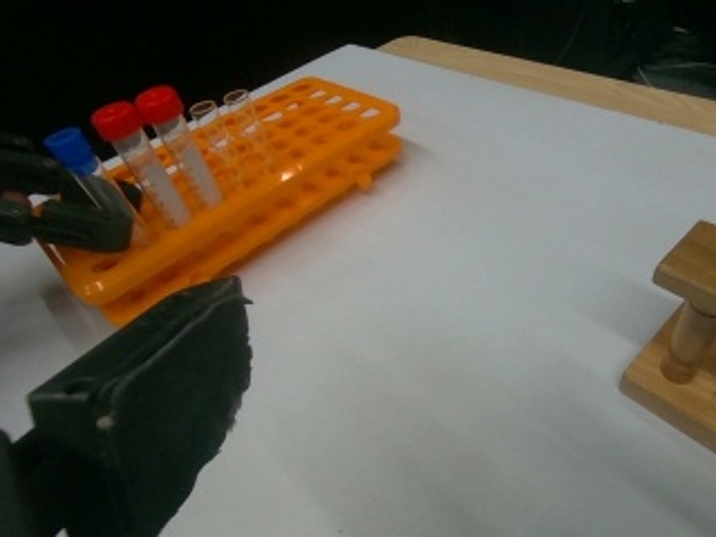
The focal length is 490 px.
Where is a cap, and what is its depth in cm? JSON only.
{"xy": [159, 104], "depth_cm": 25.0}
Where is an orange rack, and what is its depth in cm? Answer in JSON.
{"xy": [323, 144], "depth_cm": 34.2}
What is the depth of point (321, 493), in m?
0.216
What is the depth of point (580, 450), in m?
0.215
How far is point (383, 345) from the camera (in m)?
0.270
